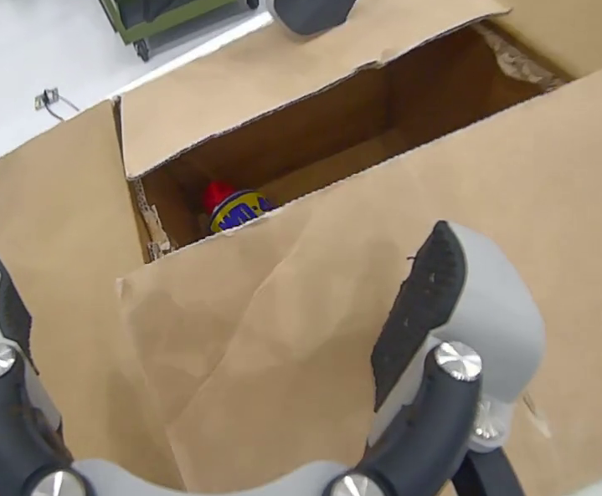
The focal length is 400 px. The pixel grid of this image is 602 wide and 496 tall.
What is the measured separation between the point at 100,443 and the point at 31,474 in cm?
12.3

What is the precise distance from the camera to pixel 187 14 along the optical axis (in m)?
1.505

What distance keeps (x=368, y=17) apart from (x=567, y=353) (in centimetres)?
21.7

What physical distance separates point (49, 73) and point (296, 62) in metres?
2.041

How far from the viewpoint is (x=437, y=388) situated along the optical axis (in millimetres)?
76

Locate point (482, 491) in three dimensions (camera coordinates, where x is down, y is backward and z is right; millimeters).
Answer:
(44, -78, 32)

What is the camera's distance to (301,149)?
390 mm

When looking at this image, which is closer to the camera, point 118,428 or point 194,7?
point 118,428

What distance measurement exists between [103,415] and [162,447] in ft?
0.109

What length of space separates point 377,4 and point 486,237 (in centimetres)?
22.6

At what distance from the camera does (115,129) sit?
26.3 centimetres

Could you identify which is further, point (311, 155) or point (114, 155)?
point (311, 155)

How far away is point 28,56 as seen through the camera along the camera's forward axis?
1.833 metres

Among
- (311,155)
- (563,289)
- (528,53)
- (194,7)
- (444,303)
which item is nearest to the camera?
(444,303)

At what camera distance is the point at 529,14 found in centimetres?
23.3

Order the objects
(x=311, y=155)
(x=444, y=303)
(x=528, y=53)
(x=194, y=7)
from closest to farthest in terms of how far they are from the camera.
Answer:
(x=444, y=303) < (x=528, y=53) < (x=311, y=155) < (x=194, y=7)

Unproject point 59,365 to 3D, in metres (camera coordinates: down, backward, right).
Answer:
(0.060, -0.182, -0.120)

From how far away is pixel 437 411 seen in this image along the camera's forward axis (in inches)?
2.89

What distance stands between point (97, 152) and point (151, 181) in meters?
0.044

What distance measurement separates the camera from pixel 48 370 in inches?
7.19

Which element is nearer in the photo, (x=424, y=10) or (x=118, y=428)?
(x=118, y=428)

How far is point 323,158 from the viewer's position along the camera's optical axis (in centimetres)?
41.4

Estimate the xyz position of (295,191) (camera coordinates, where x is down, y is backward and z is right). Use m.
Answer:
(-0.055, -0.400, -0.009)
